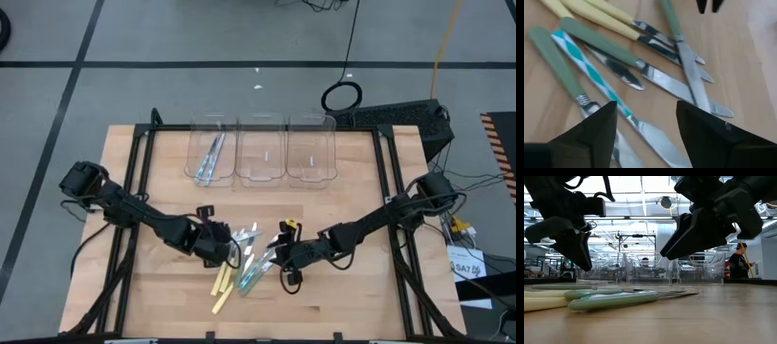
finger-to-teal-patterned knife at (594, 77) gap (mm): 81
